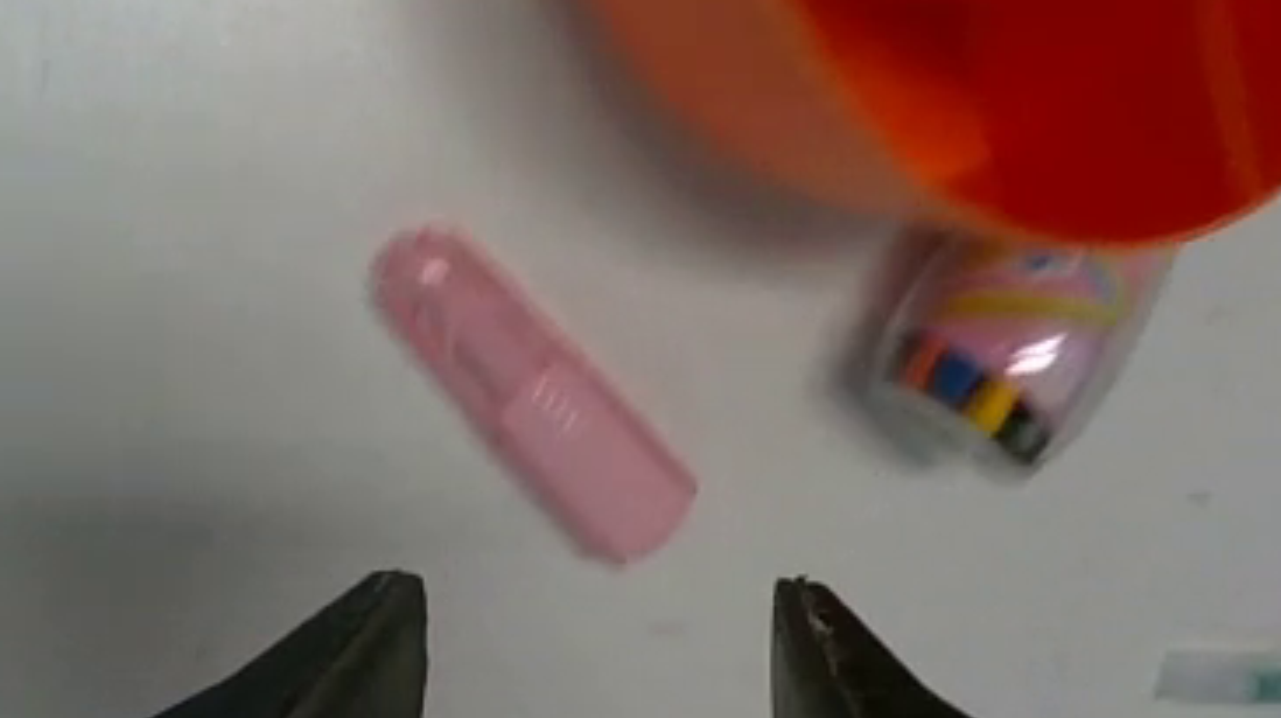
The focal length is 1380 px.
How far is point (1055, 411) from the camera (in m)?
0.291
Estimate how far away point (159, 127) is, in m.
0.248
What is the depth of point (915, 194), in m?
0.209
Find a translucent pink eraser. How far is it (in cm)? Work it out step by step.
Location: (533, 394)
Endpoints: (391, 242), (663, 539)
Size in pixels = sqrt((663 - 391)^2 + (539 - 242)^2) = 403 px
Actual size ≈ 8.6 cm
Distance = focal length * actual size / size in pixels = 1380 * 8.6 / 403 = 29.4 cm
